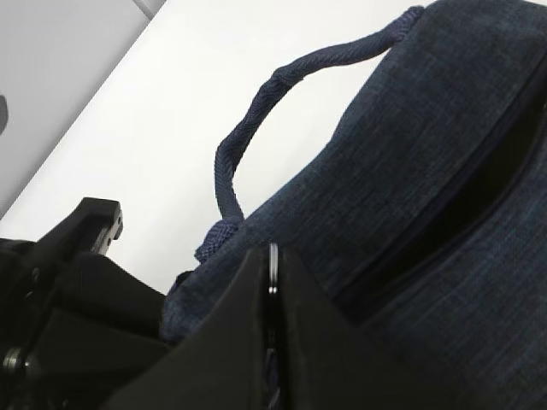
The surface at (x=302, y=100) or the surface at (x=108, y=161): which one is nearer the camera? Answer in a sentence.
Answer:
I'd say the surface at (x=302, y=100).
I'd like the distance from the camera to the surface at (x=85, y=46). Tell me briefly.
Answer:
68.7 centimeters or so.
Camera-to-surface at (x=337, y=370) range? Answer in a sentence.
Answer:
Its depth is about 6.5 centimeters.
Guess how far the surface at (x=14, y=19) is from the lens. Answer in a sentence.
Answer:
I'd say 59.4 centimeters.
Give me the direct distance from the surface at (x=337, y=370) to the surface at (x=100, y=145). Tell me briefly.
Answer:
Estimated: 63.6 centimeters.
